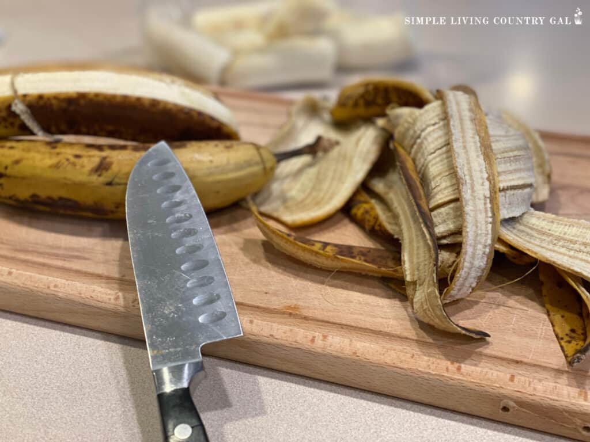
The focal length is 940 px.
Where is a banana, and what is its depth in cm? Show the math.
Location: (283, 64)
Edge pixels: (223, 75), (335, 54)
Apparent span = sqrt((335 - 223)^2 + (75 - 54)^2) = 114 px
Real span ≈ 10.9 cm
Distance from the camera = focal length * real span / apparent span = 940 * 10.9 / 114 = 89.9 cm
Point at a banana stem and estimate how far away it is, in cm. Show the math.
Location: (309, 148)
Edge pixels: (275, 157), (338, 141)
Apparent span = sqrt((338 - 275)^2 + (157 - 141)^2) = 65 px
Real span ≈ 4.5 cm
Distance from the camera = focal length * real span / apparent span = 940 * 4.5 / 65 = 65.1 cm
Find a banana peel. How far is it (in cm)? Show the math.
Location: (320, 172)
Edge pixels: (274, 217), (359, 122)
Apparent span = sqrt((359 - 274)^2 + (217 - 122)^2) = 127 px
Real span ≈ 8.4 cm
Distance from the camera = focal length * real span / apparent span = 940 * 8.4 / 127 = 62.2 cm
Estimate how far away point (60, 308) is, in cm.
54.4
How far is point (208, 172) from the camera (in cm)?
57.9
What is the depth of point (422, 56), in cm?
101.5
